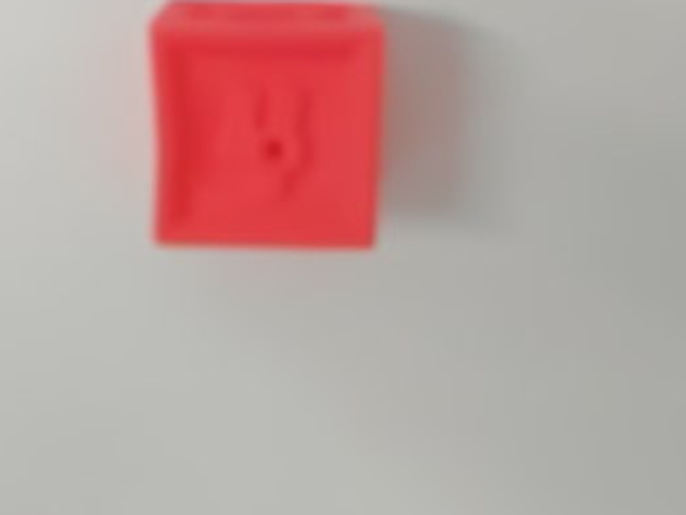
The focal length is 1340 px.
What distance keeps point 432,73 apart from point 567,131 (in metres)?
0.040

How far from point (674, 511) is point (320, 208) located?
152 mm

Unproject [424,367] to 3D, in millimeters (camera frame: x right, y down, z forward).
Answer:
(23, 31, 381)

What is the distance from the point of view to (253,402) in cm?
38.3

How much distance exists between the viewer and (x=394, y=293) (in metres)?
0.375

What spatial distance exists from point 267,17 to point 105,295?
9.6 centimetres

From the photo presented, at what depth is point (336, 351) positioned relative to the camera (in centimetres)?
38.0

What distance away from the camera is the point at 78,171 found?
36.3cm

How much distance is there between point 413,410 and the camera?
0.385m

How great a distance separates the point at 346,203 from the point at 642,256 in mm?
98

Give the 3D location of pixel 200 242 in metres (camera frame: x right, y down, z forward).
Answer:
(-0.034, -0.003, 0.318)

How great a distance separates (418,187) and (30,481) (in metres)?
0.142

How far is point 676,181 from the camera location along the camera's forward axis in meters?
0.367

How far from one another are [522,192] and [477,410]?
0.065 meters

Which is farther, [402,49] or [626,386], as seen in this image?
[626,386]

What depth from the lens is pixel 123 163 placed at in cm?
36.3

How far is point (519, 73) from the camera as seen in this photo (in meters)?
0.358

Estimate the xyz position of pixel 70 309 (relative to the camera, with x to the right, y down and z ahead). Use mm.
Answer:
(-76, 15, 374)

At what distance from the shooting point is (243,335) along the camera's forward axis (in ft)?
1.239

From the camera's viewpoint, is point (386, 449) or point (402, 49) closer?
point (402, 49)

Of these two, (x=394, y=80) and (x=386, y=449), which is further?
(x=386, y=449)
